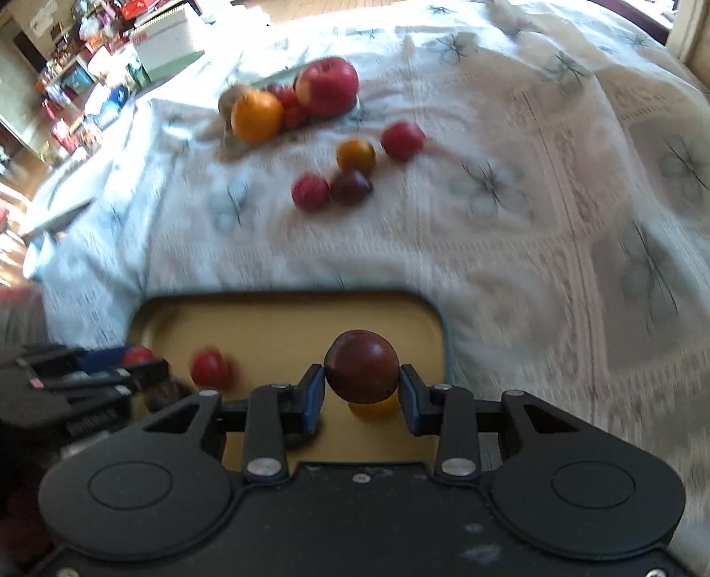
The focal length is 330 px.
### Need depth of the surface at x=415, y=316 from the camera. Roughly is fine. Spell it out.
twenty-six centimetres

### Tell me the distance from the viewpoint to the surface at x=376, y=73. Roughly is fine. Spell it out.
thirty-eight centimetres

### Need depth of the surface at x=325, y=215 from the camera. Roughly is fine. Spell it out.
thirty-one centimetres

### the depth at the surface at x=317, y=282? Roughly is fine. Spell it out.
twenty-nine centimetres

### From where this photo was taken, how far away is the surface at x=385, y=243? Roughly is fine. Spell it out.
twenty-nine centimetres

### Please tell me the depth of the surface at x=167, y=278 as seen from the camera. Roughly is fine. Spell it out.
thirty-two centimetres

